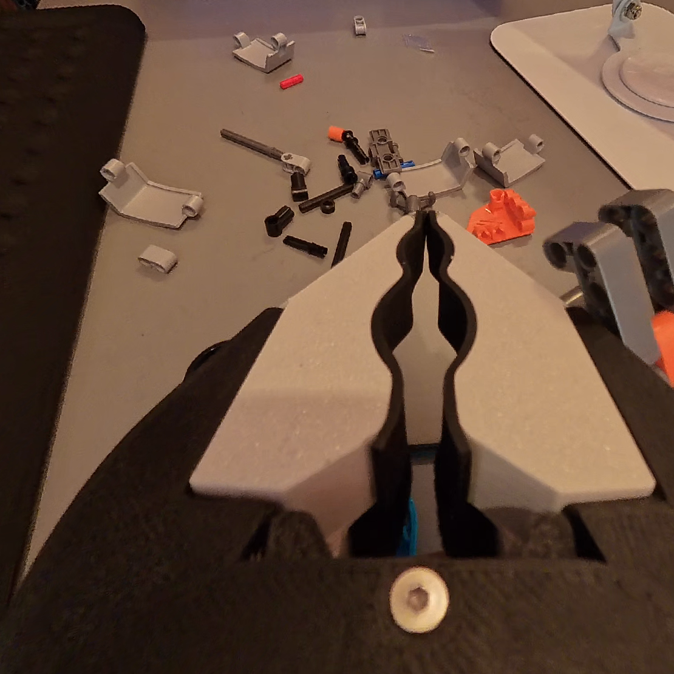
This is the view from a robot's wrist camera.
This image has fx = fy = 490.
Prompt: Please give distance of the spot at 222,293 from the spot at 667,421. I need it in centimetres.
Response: 19.5cm.

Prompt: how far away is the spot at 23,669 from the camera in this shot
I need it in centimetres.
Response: 5.9cm.

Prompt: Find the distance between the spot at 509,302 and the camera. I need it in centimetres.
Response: 9.3cm.

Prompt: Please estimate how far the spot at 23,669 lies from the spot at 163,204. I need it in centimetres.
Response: 23.2cm.

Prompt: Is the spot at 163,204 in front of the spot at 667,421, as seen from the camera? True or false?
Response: False.

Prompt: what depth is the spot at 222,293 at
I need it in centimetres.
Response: 23.3cm.

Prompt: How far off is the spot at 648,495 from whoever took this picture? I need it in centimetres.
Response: 6.2cm.

